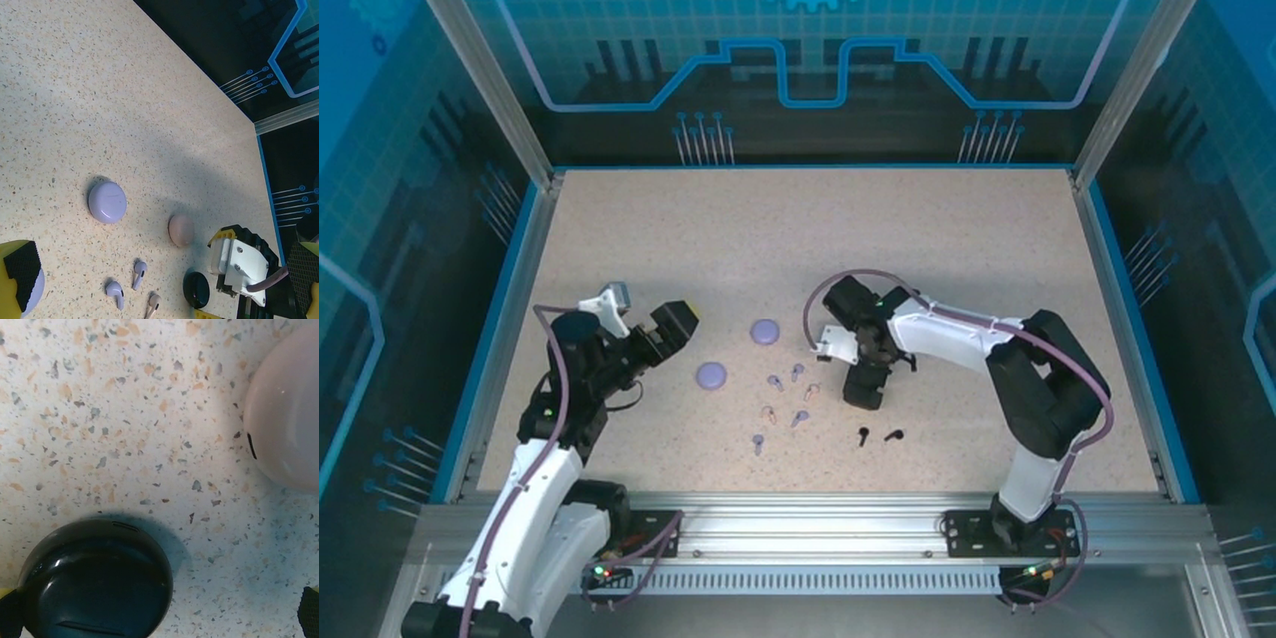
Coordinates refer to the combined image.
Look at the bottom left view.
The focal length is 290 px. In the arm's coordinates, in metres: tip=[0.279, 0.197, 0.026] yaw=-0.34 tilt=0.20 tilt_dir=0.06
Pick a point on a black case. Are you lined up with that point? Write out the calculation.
Black case: pixel (96, 588)
Spot straight below the gripper: (160, 601)
Error right in the picture ≈ -0.019 m
Error up in the picture ≈ 0.010 m
Picture right, in the arm's axes = (cos(yaw), sin(yaw)) = (cos(-0.34), sin(-0.34)) = (0.943, -0.333)
Picture up, in the arm's axes = (-sin(yaw), cos(yaw)) = (0.333, 0.943)
Move = error right · picture right + error up · picture up = -0.019 · (0.943, -0.333) + 0.010 · (0.333, 0.943) = (-0.015, 0.016) m
Goal = tip + move = (0.279, 0.197) + (-0.015, 0.016) = (0.264, 0.213) m
Length of the move = √((-0.015)² + 0.016²) = 0.022 m
Lined up (within 0.02 m)? 0.022 ≥ 0.02, so no
